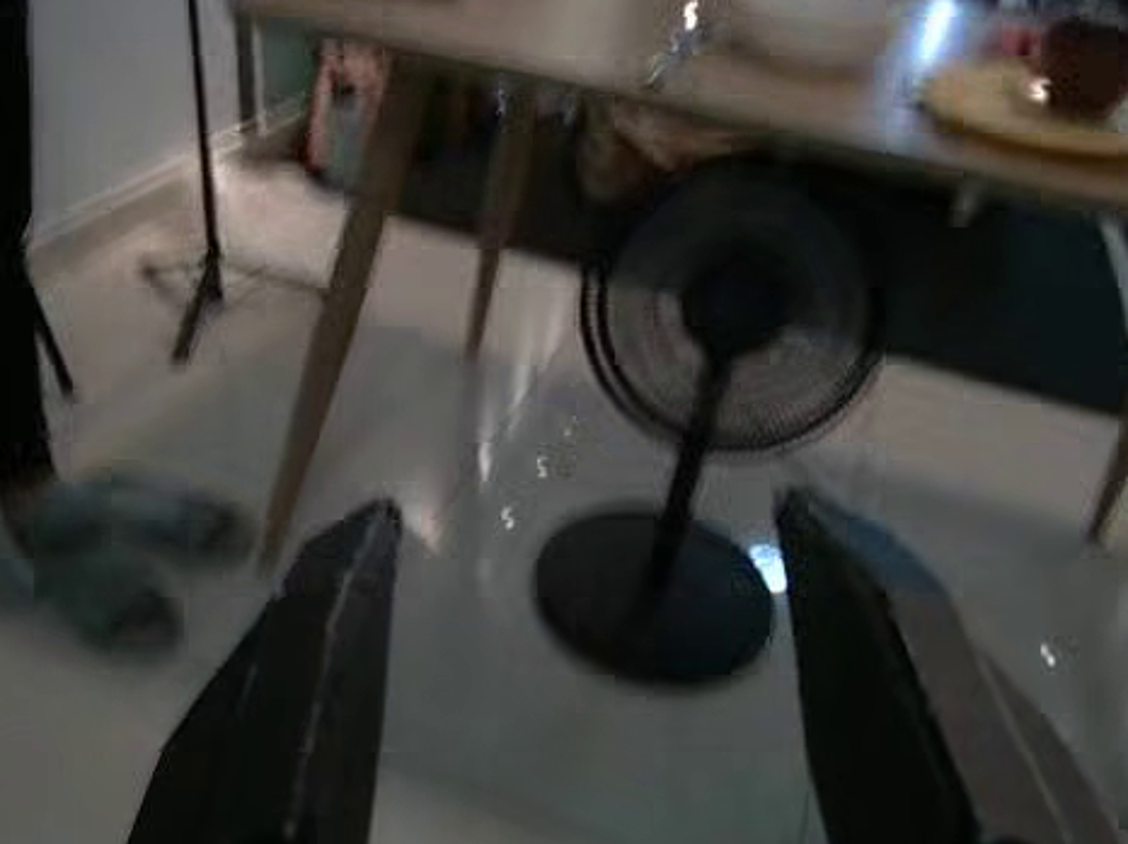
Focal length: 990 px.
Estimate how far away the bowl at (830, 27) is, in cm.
91.0
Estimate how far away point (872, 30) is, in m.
0.874
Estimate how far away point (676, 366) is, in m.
1.051
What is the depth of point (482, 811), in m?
0.983
